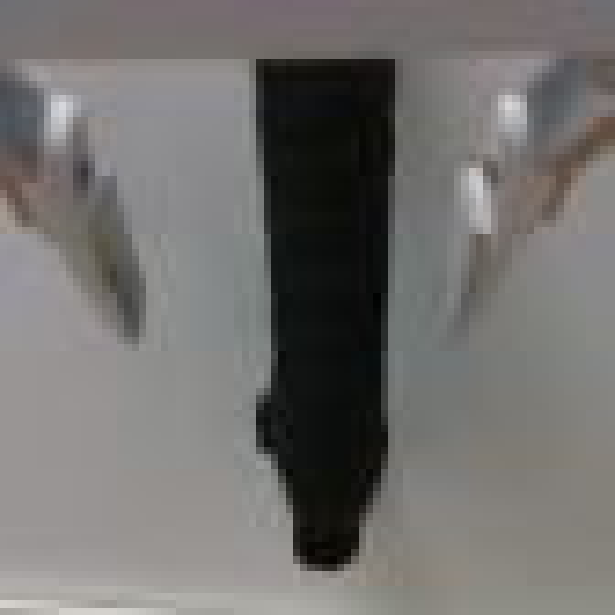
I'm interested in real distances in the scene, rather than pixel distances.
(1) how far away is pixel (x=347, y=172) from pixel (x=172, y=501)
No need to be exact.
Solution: 17 centimeters
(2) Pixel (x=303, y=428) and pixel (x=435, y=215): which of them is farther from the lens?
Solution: pixel (x=435, y=215)
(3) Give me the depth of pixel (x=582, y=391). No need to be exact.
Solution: 26 centimeters
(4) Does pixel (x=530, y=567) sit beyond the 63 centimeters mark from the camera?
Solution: nope
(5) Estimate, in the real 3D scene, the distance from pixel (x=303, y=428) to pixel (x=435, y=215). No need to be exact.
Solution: 8 centimeters
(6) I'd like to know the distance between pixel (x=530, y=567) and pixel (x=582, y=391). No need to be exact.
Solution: 8 centimeters
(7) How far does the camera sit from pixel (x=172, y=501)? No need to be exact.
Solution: 29 centimeters
